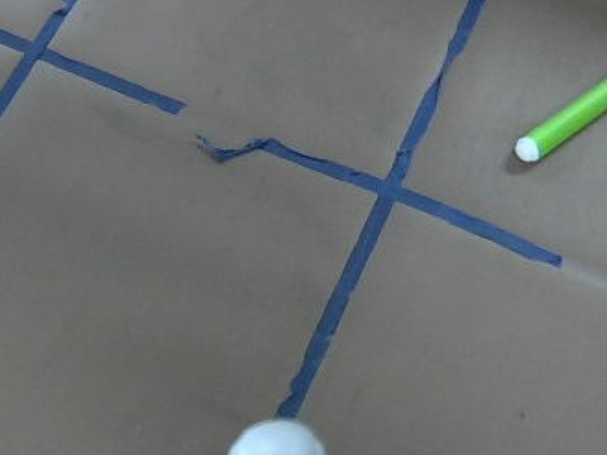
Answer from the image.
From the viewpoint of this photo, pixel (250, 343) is 45.7 centimetres away.
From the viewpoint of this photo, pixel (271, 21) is 55.2 centimetres away.
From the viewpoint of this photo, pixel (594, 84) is 54.2 centimetres away.
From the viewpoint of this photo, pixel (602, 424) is 44.9 centimetres away.
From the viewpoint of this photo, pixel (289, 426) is 13.5 centimetres away.
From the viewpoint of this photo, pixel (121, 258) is 47.4 centimetres away.
